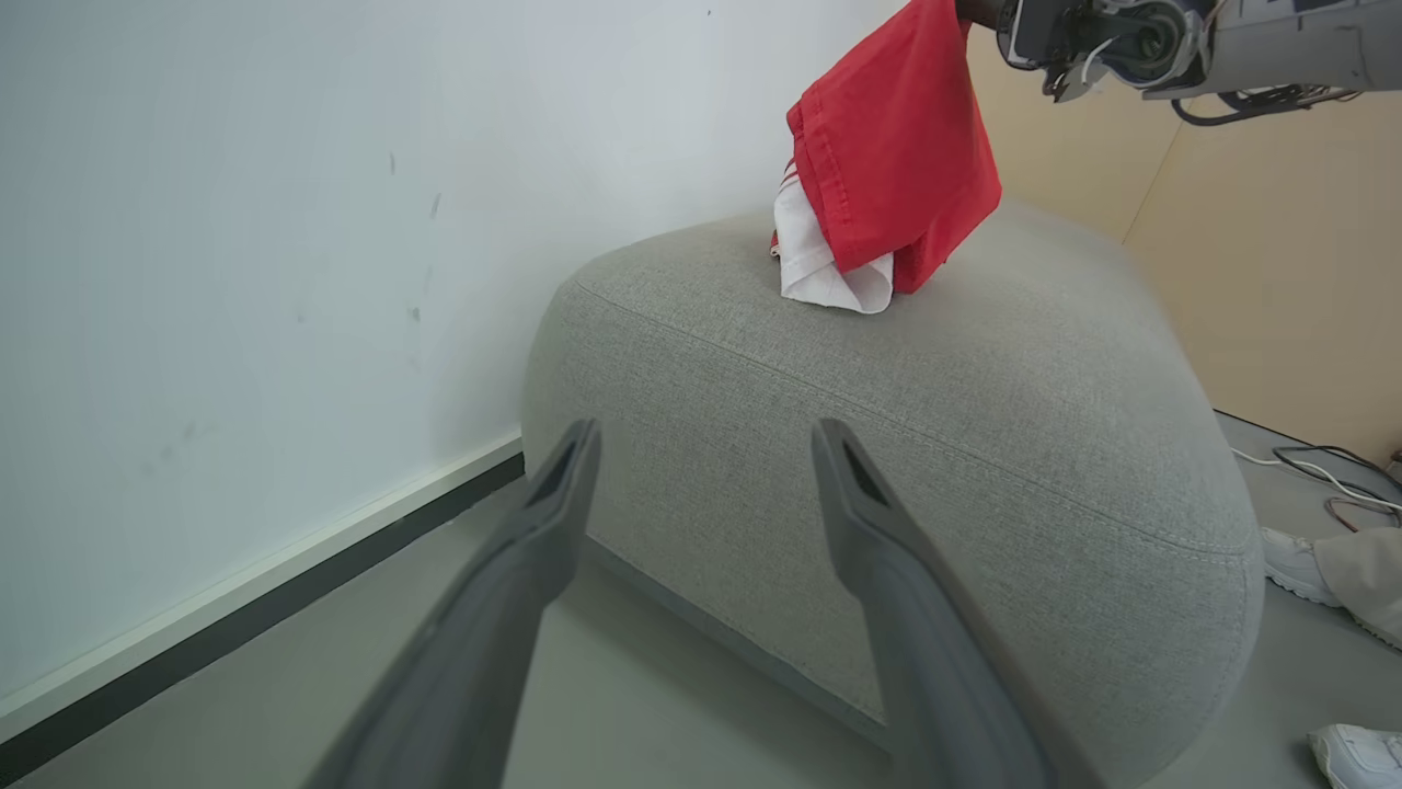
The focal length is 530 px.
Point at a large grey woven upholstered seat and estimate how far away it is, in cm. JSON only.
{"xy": [932, 418], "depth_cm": 32.9}
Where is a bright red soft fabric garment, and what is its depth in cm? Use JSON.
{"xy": [898, 143], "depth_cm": 33.9}
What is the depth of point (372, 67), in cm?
36.2
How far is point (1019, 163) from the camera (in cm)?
124.4
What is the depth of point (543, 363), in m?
0.44
